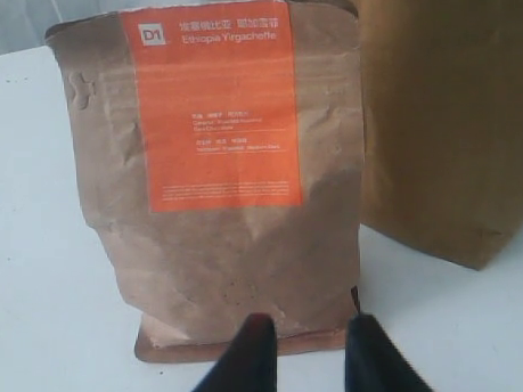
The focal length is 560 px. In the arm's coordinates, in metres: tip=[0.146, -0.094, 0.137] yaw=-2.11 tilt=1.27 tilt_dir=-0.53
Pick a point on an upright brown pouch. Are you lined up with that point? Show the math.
Upright brown pouch: pixel (220, 174)
Spot straight below the gripper: below the picture
Error right in the picture ≈ -0.038 m
Error up in the picture ≈ 0.123 m
Picture right, in the arm's axes = (cos(yaw), sin(yaw)) = (cos(-2.11), sin(-2.11)) = (-0.513, -0.858)
Picture up, in the arm's axes = (-sin(yaw), cos(yaw)) = (0.858, -0.513)
Move = error right * picture right + error up * picture up = -0.038 * (-0.513, -0.858) + 0.123 * (0.858, -0.513) = (0.125, -0.030) m
New position = tip + move = (0.146, -0.094) + (0.125, -0.030) = (0.271, -0.124) m
Distance to move = sqrt(0.125^2 + (-0.030)^2) = 0.129 m
Lined up (within 0.02 m)? 0.129 >= 0.02, so no
